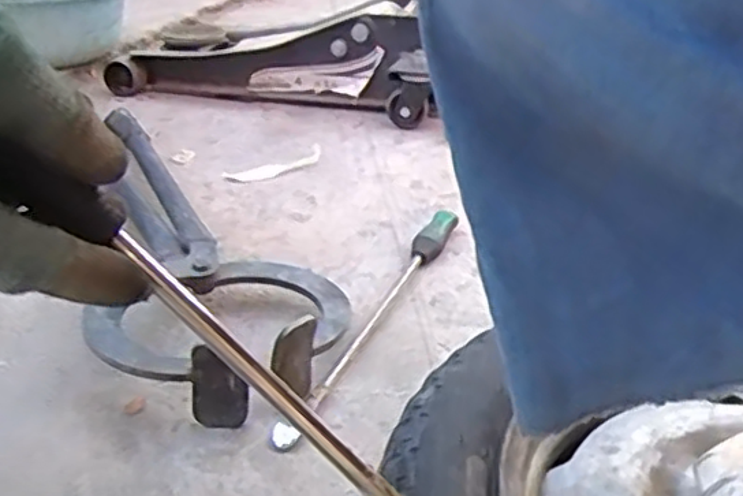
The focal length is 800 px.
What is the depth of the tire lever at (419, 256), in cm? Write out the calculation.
Opposite edges: (452, 211), (274, 449)
Real size ≈ 27.3 cm
Size in pixels = √((452 − 274)² + (449 − 211)²) = 297 px
Depth = focal length × real size / size in pixels = 800 × 27.3 / 297 = 73.5 cm
